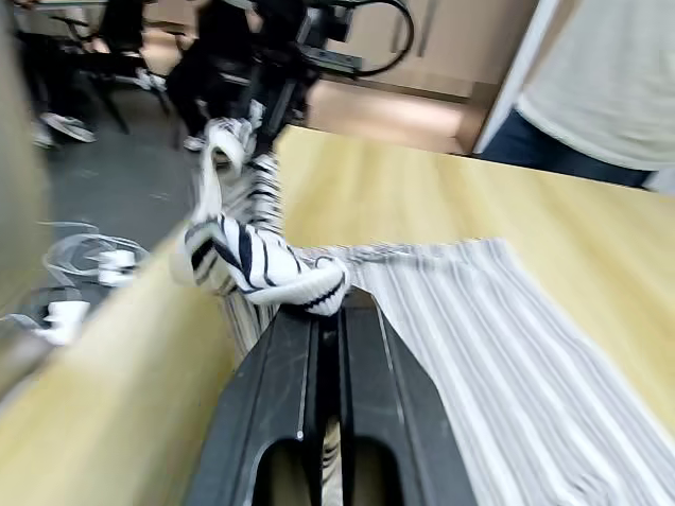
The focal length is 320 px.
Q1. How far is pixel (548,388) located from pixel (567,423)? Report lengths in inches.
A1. ~1.1 inches.

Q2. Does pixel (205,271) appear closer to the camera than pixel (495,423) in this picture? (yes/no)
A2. Yes.

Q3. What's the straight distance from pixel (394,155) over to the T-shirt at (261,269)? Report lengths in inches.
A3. ~23.0 inches.

